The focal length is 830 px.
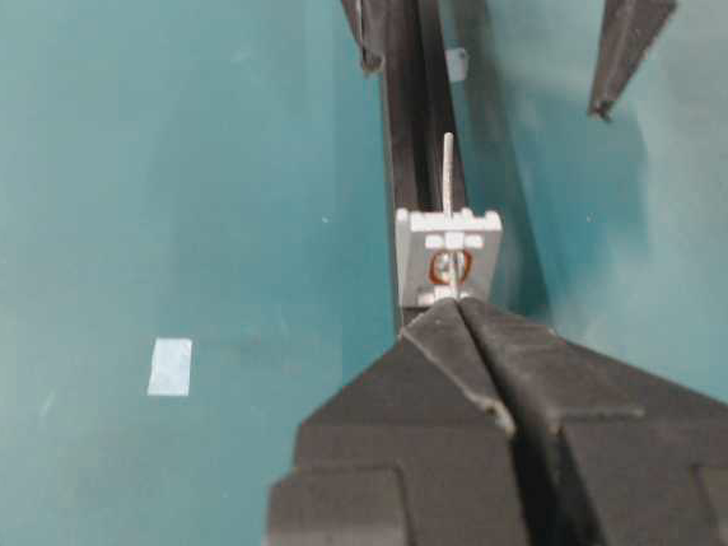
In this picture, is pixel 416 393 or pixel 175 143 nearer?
pixel 416 393

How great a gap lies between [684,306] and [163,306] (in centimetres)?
14.9

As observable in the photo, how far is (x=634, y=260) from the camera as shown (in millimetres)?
250

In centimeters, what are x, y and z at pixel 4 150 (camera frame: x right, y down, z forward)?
(-11.8, -4.0, 27.1)

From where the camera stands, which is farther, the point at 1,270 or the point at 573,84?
the point at 573,84

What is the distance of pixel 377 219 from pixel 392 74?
4.4cm

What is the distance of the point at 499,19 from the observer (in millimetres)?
328

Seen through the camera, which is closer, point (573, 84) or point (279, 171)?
point (279, 171)

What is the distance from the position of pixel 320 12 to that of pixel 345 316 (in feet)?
0.488

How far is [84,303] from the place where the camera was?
233 millimetres

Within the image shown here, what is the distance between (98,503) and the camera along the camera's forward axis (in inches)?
7.68

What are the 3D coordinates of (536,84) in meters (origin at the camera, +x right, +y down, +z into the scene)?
(0.063, -0.068, 0.302)

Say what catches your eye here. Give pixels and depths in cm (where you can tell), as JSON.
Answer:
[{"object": "fitting", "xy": [448, 251], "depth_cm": 17.4}, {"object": "thin wire", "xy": [448, 169]}]

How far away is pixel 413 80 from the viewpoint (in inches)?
9.67

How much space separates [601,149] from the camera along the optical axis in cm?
28.1

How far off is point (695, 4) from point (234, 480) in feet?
0.881

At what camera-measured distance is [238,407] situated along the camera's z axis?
21.3 centimetres

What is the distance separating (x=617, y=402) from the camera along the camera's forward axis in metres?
0.089
